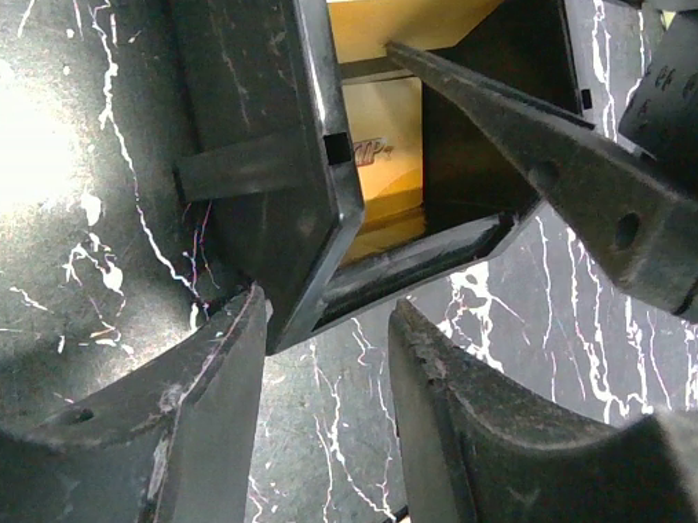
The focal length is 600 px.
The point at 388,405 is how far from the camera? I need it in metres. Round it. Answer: The point at 388,405 sits about 0.25 m away.
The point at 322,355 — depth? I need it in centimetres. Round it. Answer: That's 23 cm.
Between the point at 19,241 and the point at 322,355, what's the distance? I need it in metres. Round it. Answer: 0.11 m or so.
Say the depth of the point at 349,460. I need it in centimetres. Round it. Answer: About 24 cm from the camera.
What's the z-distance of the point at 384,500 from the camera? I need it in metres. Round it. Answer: Estimated at 0.25 m.
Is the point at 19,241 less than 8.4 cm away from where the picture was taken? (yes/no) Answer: no
